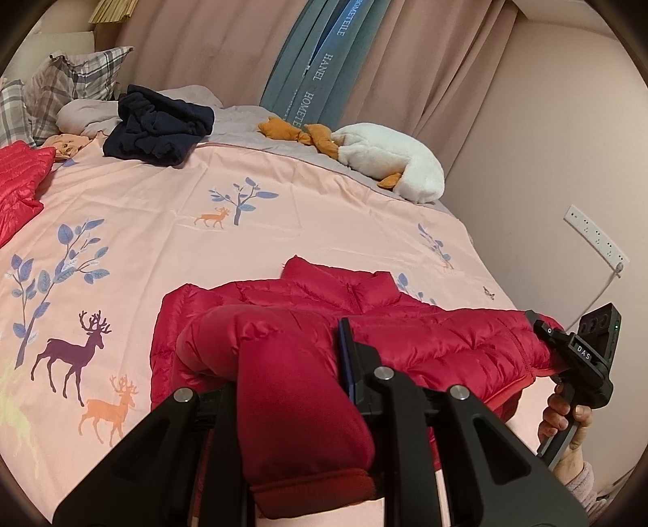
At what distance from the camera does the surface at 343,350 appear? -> 95 millimeters
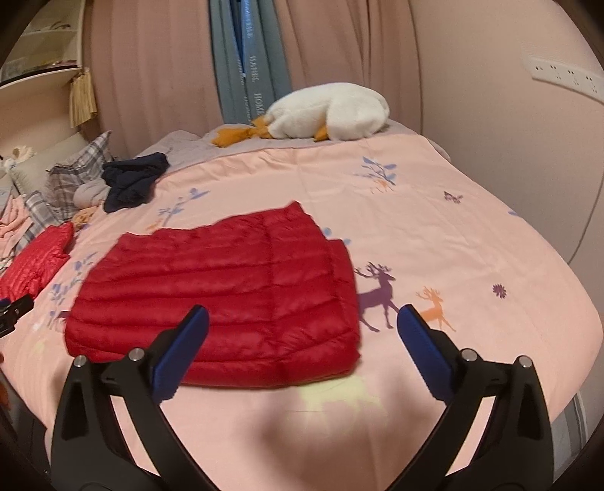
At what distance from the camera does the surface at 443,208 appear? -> 425 millimeters
